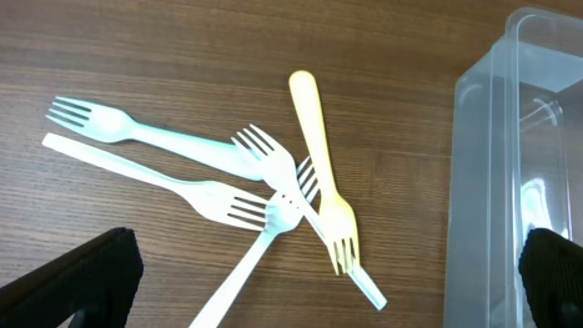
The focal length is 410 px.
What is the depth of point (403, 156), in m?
0.338
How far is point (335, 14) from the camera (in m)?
0.370
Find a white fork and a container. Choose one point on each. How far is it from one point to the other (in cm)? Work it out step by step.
White fork: pixel (224, 203), depth ≈ 29.2 cm
Container: pixel (571, 166), depth ≈ 36.9 cm
Gap in the image plane ≈ 29.7 cm
Depth gap = 36.9 - 29.2 = 7.7 cm
Distance = √(gap in the image plane² + depth gap²) = √(29.7² + 7.7²) = 30.7 cm
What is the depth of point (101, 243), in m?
0.082
